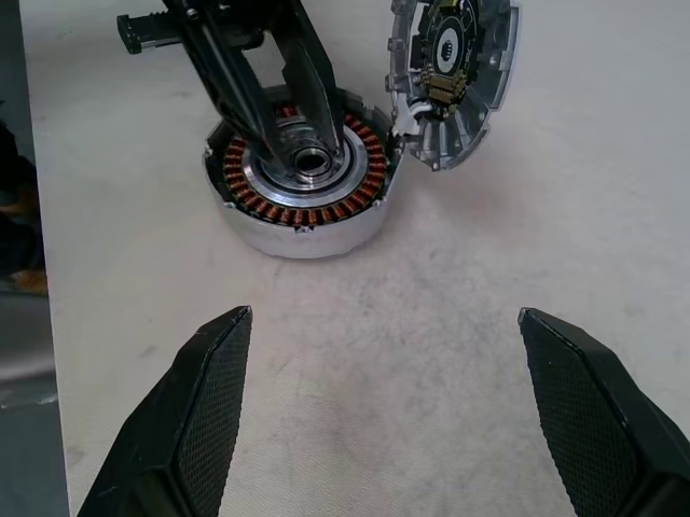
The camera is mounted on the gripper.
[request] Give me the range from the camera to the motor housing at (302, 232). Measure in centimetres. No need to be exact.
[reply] 18 cm
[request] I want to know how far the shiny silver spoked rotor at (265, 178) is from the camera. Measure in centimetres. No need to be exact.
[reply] 19 cm
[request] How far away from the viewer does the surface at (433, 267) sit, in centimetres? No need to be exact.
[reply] 20 cm
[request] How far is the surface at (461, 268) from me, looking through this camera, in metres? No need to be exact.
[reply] 0.20 m
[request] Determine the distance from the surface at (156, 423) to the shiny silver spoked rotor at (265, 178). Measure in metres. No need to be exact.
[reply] 0.14 m
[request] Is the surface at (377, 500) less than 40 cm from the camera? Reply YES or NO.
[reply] YES
